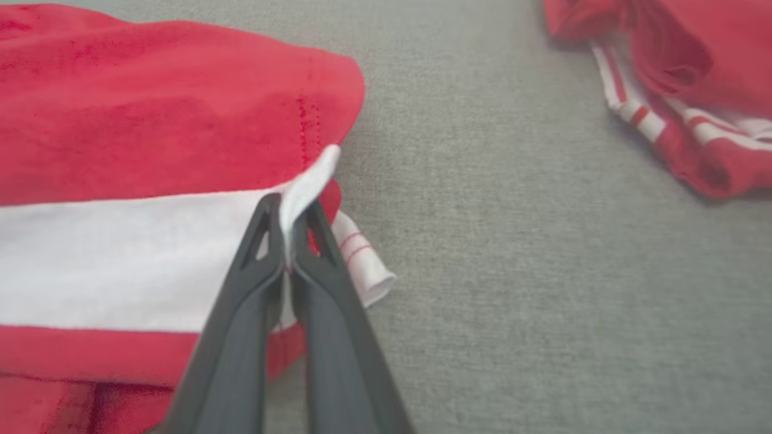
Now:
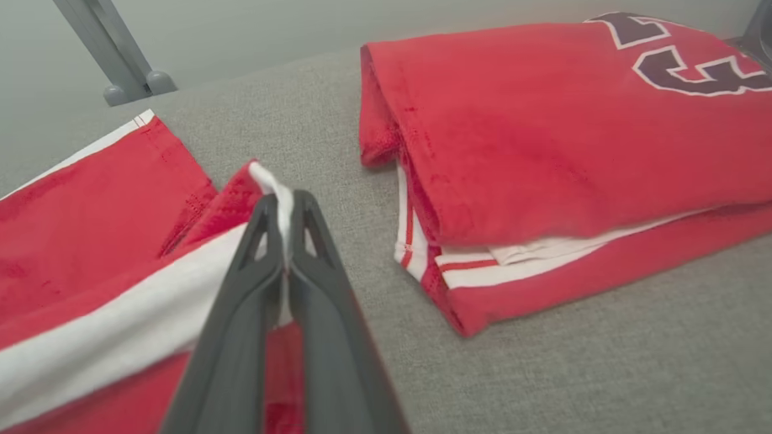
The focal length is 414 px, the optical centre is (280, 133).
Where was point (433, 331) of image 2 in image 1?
[668, 193]
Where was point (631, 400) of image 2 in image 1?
out of view
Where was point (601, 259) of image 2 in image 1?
out of view
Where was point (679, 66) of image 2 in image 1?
out of view
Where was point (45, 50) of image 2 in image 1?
out of view
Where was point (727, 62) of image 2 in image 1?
out of view
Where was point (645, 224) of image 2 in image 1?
out of view
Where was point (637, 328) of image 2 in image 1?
out of view
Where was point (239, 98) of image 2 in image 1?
out of view
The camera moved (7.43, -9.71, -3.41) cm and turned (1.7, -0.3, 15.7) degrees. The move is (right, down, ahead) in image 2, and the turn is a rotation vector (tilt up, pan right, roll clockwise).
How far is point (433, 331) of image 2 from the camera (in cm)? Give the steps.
In image 1: (668, 193)
Lens distortion: too large to triangulate
Depth ≈ 17.4 cm
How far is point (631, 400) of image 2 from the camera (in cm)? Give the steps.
In image 1: out of view, so can't triangulate
Depth ≈ 14.2 cm
